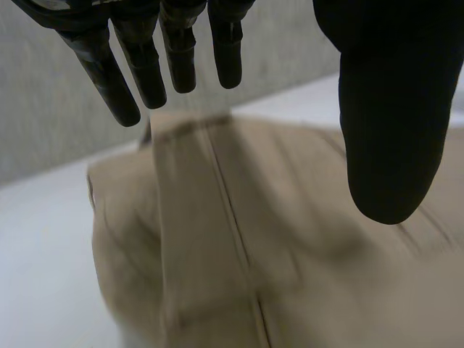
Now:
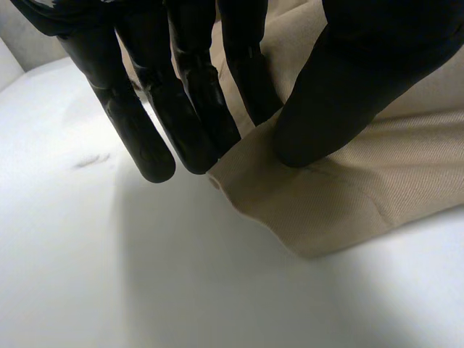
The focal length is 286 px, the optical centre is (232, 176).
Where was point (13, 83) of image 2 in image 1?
out of view
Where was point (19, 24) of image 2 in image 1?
out of view
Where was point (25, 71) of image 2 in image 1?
out of view
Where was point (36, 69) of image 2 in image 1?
out of view
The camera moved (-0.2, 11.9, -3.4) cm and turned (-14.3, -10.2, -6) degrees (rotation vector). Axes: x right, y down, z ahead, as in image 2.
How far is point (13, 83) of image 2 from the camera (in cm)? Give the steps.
Same point in image 1: out of view, so can't triangulate
Depth by eye ≈ 56.2 cm
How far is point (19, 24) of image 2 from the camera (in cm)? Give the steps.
Same point in image 1: out of view, so can't triangulate
Depth by eye ≈ 61.0 cm
